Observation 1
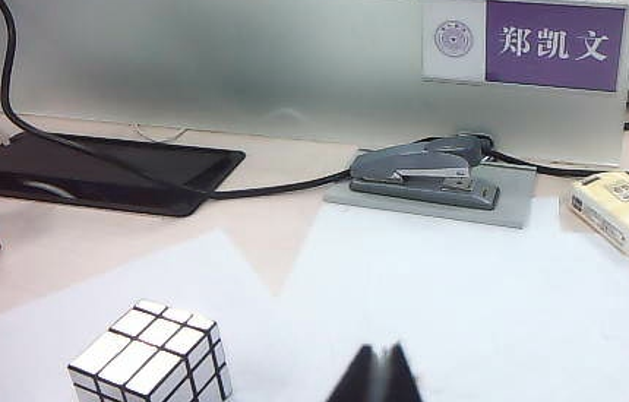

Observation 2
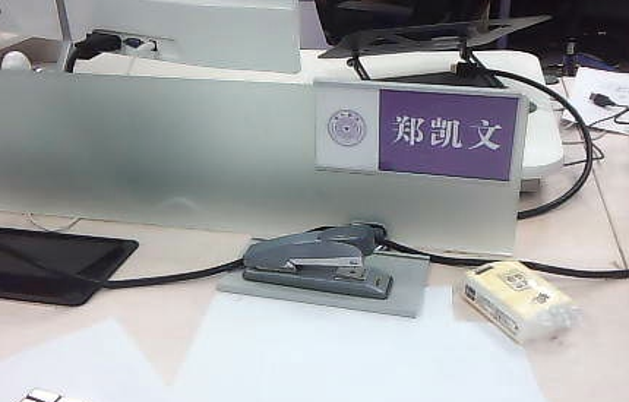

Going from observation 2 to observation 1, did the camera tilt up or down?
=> down
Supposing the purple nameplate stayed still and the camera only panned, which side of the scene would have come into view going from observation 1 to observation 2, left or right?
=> right
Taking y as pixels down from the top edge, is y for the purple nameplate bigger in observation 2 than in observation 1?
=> yes
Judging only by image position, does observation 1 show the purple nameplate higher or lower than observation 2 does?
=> higher
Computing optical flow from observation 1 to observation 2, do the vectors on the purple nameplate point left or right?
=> left
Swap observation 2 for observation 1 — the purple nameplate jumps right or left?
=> right
